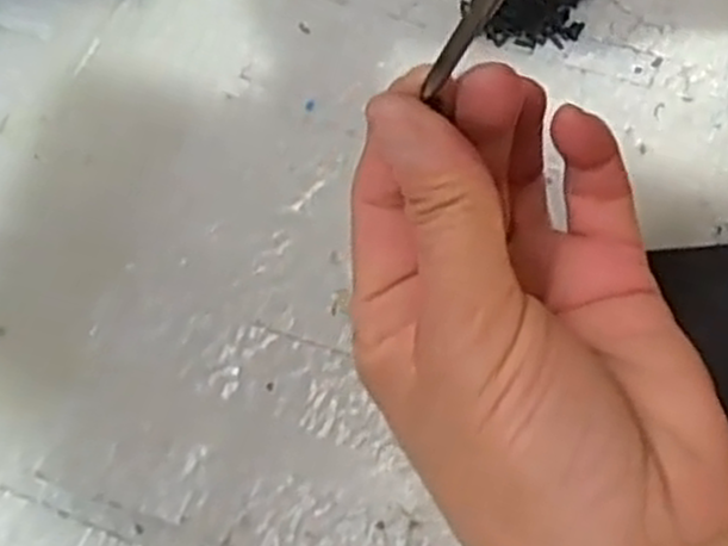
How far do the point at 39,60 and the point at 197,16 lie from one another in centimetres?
6.3

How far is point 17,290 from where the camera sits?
37.3 cm

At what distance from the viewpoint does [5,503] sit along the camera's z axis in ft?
1.155

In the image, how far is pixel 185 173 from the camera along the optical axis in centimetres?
37.4

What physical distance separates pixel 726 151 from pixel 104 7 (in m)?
0.252

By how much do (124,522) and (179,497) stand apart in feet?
0.060

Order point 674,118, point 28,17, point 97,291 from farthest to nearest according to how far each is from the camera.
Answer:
point 28,17
point 97,291
point 674,118

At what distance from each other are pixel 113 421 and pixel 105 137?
0.109 meters

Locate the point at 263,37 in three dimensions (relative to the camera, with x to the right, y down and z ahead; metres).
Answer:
(-0.037, -0.092, 0.380)

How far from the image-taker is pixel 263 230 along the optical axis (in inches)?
14.08

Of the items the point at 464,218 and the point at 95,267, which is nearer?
the point at 464,218

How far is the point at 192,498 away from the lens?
0.336m

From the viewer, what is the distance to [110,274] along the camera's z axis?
36.7 centimetres

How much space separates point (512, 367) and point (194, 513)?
0.184 metres

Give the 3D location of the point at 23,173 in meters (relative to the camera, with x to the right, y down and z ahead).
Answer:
(-0.123, -0.039, 0.389)

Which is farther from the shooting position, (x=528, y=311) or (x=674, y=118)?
(x=674, y=118)

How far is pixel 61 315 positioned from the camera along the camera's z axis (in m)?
0.365

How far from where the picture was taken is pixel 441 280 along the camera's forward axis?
0.615 ft

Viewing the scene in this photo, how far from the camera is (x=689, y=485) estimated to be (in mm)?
183

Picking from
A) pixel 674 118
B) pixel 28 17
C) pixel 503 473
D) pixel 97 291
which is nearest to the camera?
pixel 503 473

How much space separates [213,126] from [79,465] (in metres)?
0.127

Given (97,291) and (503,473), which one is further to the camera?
(97,291)

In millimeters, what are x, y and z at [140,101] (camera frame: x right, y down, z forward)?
(-83, -67, 387)
